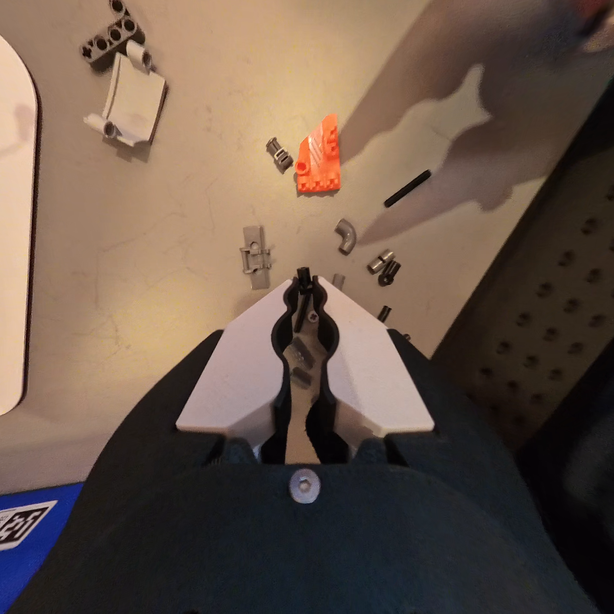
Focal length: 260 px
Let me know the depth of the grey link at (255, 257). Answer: 16.0 cm
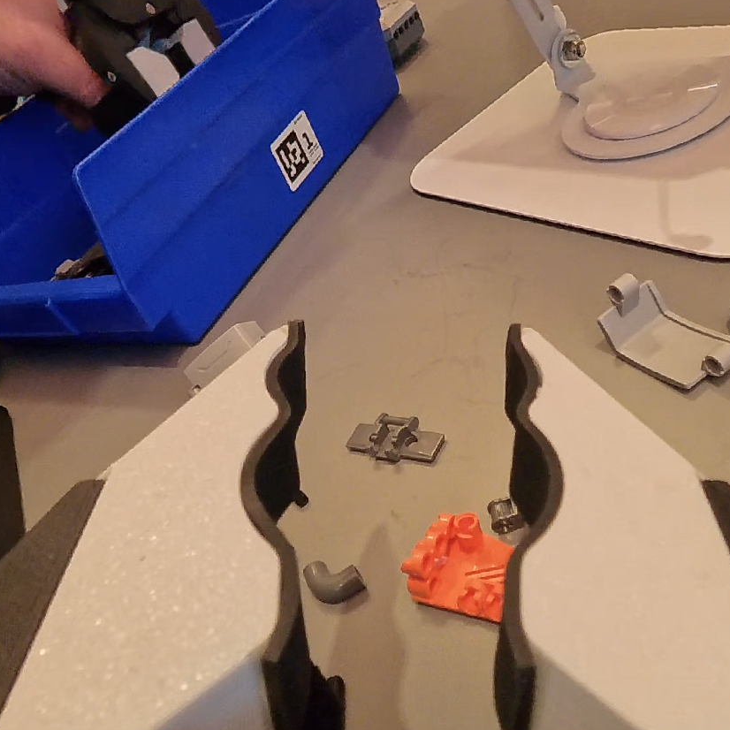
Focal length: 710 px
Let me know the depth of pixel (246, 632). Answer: 7.2 cm
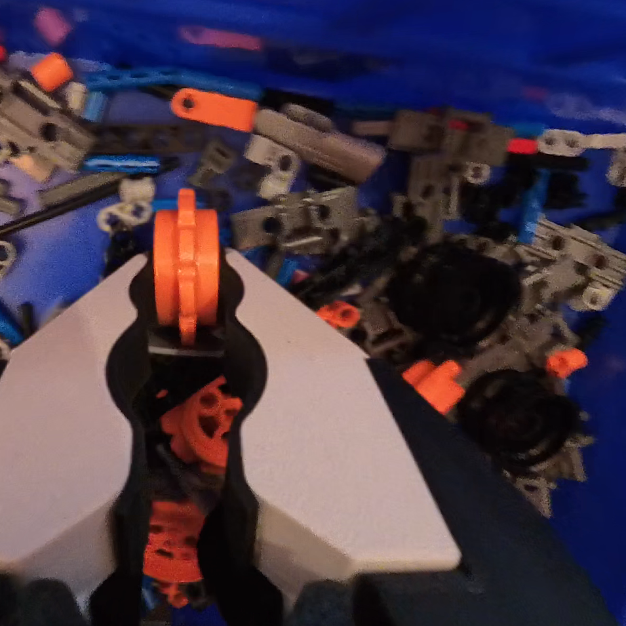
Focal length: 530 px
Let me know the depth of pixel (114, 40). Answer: 11.7 cm
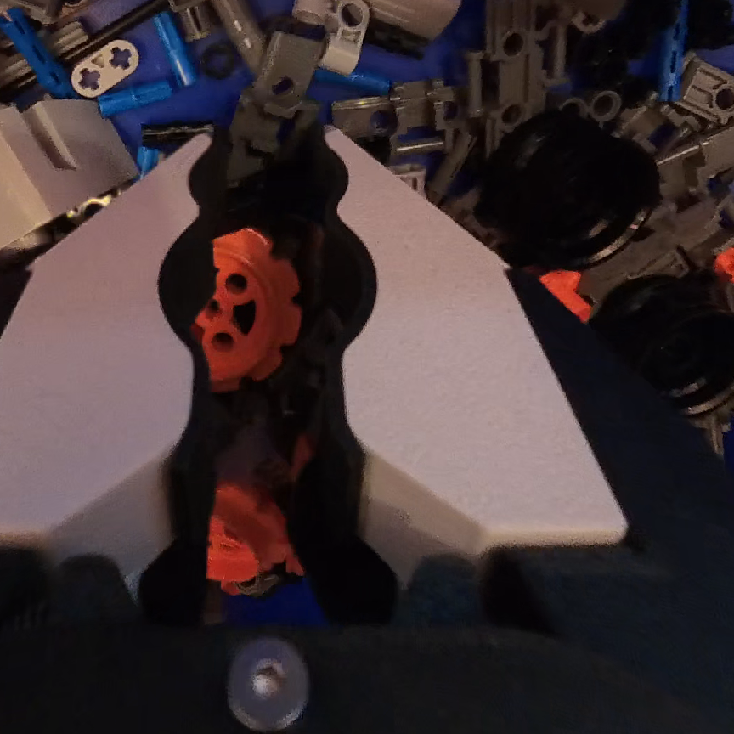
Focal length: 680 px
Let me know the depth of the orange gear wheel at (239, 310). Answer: 14.8 cm
